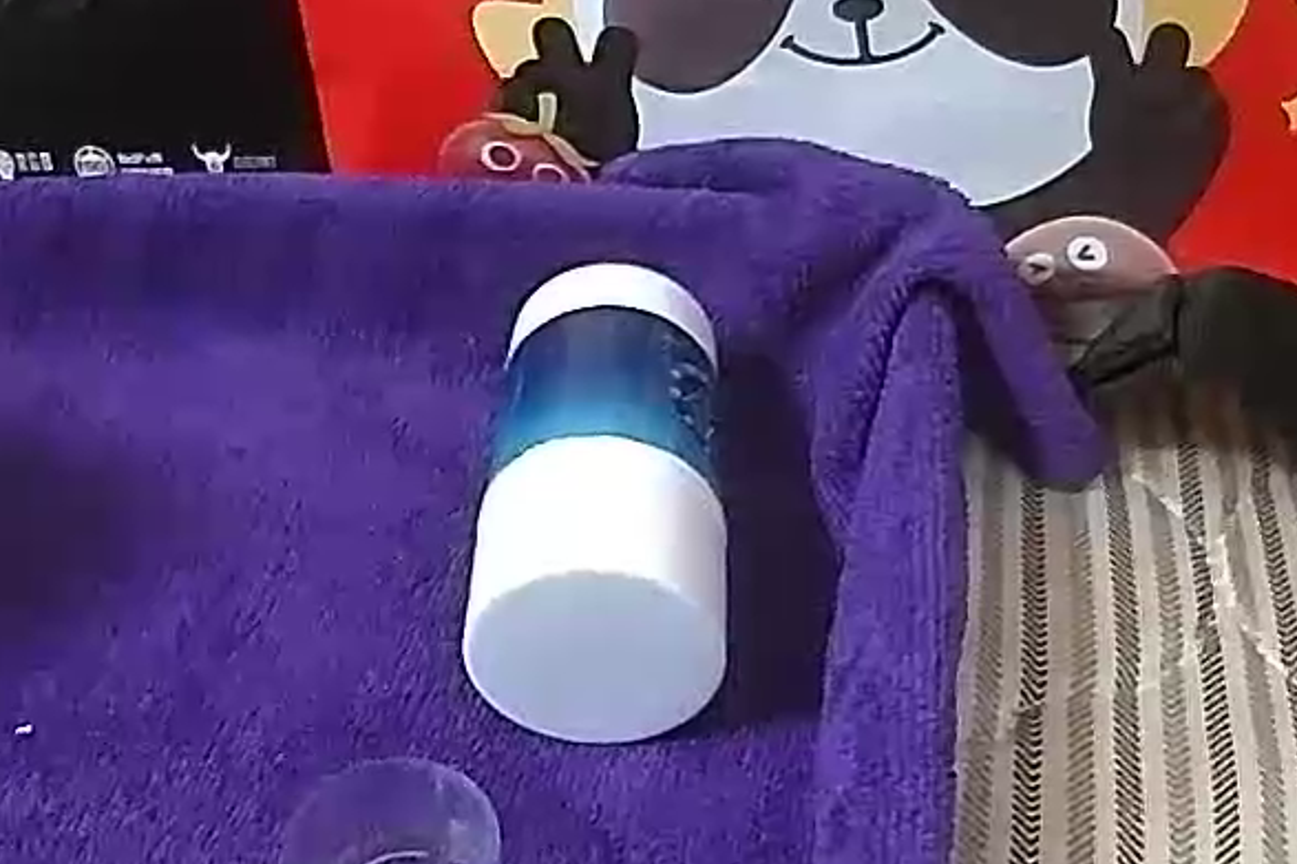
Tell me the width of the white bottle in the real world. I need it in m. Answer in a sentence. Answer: I'd put it at 0.033 m.
